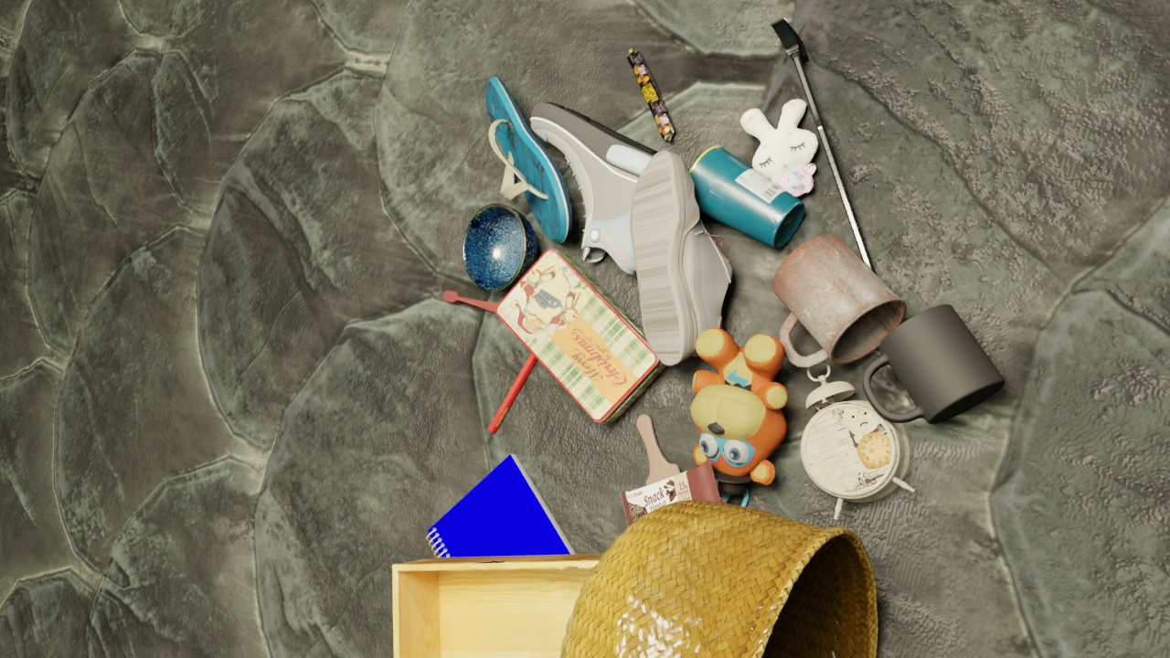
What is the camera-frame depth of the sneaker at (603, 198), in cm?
105.4
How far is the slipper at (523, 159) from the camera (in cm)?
110.1
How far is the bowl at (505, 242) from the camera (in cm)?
110.7
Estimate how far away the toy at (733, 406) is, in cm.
88.8
